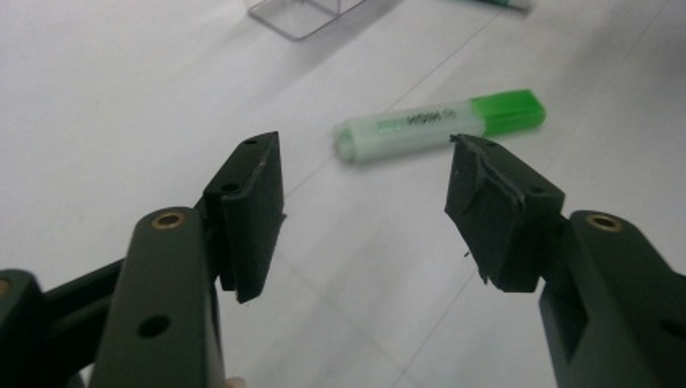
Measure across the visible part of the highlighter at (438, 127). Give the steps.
Physical size ≈ 2.4 cm
Edge pixels: (435, 105), (442, 146)
Size in the image = √((442 − 435)² + (146 − 105)²) = 42 px
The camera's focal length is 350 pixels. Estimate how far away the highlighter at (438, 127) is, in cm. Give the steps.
Depth = focal length × physical size / size in the image = 350 × 2.4 / 42 = 20.0 cm
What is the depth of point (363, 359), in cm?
13.9
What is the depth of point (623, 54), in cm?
24.7
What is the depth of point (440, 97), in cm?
22.0
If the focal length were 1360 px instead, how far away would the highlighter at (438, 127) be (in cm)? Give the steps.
Depth = focal length × physical size / size in the image = 1360 × 2.4 / 42 = 77.7 cm
